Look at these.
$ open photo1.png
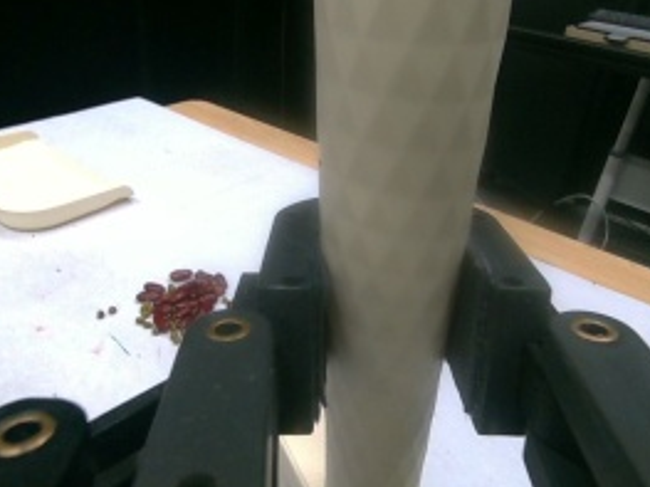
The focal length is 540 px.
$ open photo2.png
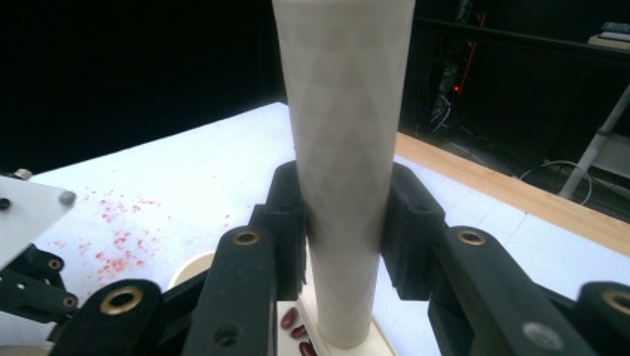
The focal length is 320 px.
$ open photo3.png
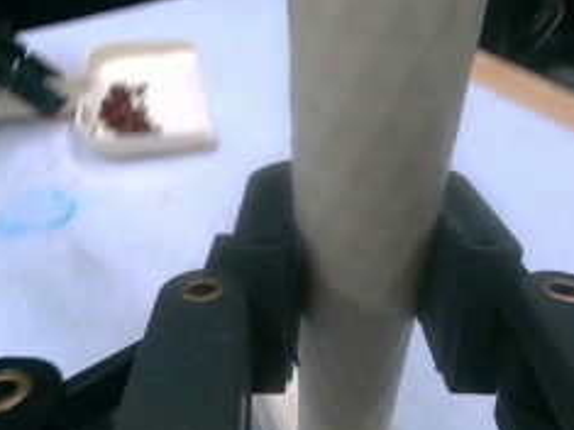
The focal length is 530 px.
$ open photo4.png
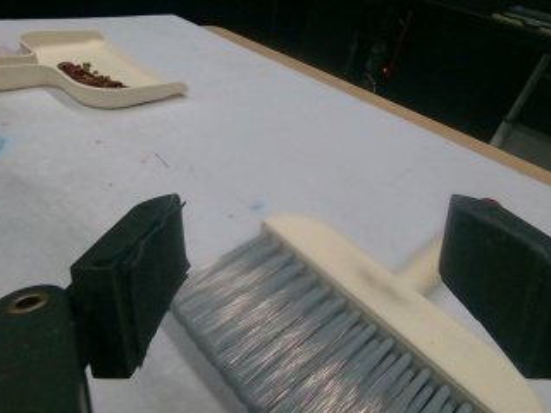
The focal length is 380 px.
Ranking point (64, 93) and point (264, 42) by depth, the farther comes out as point (264, 42).
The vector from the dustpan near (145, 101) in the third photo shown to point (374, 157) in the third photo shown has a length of 0.43 metres.
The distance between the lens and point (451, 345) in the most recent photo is 0.17 metres.
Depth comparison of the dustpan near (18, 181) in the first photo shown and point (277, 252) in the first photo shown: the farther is the dustpan near (18, 181) in the first photo shown.
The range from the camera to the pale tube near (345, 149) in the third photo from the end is 0.07 metres.
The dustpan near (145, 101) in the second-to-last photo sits 0.47 metres from the camera.
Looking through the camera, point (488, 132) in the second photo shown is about 1.70 metres away.
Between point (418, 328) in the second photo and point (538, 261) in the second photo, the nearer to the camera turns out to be point (418, 328) in the second photo.
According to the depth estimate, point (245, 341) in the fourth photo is 0.16 metres from the camera.
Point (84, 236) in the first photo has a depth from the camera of 0.43 metres.
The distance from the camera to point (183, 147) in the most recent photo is 0.31 metres.
